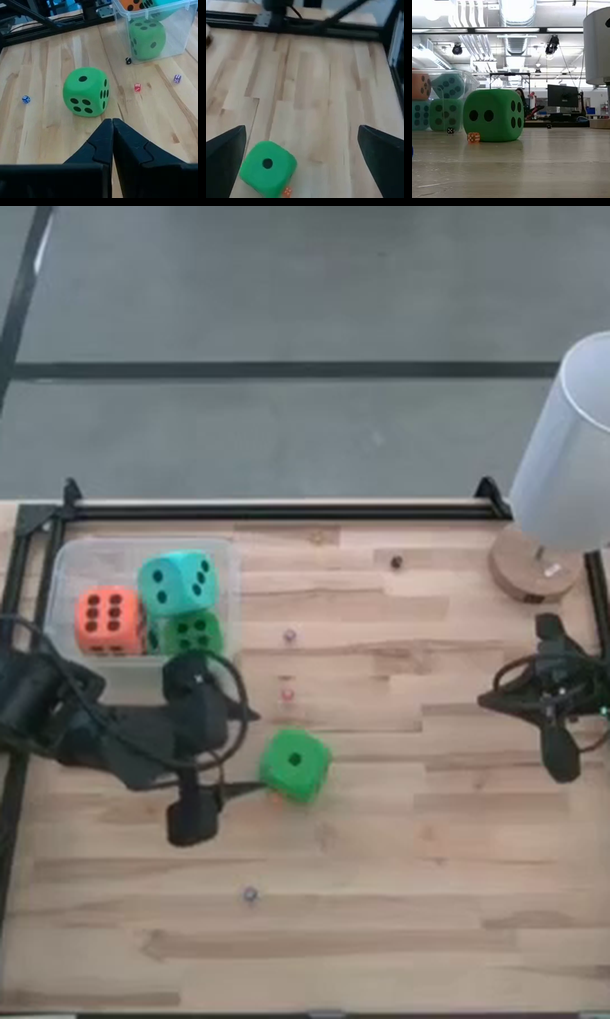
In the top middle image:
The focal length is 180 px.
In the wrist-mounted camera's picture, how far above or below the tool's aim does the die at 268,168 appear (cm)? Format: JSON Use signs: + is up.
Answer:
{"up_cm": -14.6}
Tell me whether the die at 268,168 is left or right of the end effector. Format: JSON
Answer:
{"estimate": "left"}
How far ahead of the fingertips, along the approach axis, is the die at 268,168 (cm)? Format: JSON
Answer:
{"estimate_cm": 13.6}
